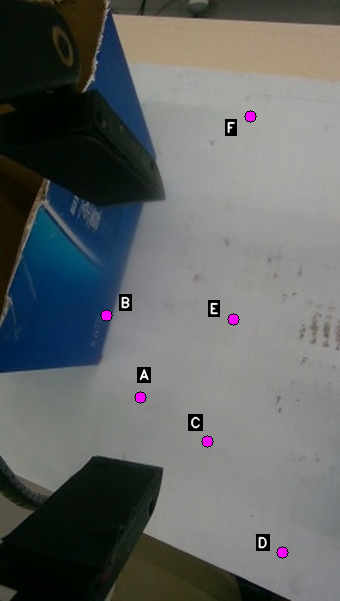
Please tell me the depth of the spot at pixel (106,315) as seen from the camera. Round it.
about 13 inches
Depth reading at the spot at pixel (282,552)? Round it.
about 11 inches
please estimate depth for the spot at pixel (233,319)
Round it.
about 12 inches
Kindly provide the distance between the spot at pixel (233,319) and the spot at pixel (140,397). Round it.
about 5 inches
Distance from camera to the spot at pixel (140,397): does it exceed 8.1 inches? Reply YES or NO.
YES
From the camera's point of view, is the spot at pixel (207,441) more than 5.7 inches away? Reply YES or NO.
YES
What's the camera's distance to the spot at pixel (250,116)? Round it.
about 13 inches
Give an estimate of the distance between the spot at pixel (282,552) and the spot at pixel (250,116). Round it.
about 17 inches
